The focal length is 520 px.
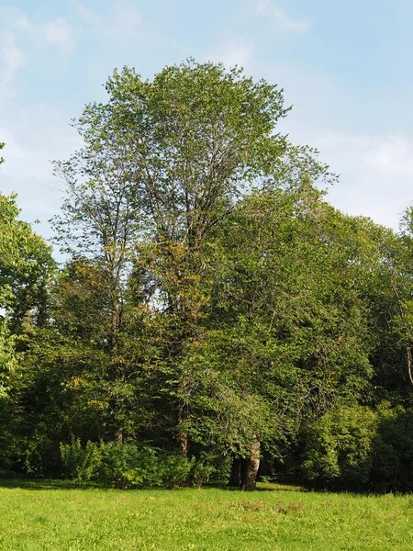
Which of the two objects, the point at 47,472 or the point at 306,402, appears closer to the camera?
the point at 306,402

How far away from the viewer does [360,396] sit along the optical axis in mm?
26328

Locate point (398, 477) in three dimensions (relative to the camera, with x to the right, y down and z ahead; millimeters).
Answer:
(8398, 8838, 22766)

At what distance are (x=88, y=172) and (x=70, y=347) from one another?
8.35 m

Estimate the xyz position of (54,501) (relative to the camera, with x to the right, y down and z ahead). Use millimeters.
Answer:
(-4703, 7005, 16141)

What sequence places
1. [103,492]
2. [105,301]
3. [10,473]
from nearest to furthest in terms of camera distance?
1. [103,492]
2. [105,301]
3. [10,473]

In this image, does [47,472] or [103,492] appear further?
[47,472]

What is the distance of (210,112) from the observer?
77.1 feet

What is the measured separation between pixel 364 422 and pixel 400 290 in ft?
37.5

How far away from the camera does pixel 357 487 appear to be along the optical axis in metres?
22.8

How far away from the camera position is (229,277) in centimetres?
2308

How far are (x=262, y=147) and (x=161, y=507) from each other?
15.8m

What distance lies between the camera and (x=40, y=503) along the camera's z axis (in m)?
15.7

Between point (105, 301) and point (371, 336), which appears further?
point (371, 336)

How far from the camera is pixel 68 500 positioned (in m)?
16.5

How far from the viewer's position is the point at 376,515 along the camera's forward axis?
13.9 metres

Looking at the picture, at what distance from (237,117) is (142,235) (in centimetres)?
694

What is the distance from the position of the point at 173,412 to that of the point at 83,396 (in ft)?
15.0

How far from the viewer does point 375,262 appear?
33.3 metres

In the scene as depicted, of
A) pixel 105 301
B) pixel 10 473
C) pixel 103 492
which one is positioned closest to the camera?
pixel 103 492

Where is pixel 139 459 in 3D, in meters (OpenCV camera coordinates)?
(-2.72, 7.41, 21.00)

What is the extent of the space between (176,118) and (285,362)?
475 inches

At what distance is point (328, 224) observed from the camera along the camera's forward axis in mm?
27219
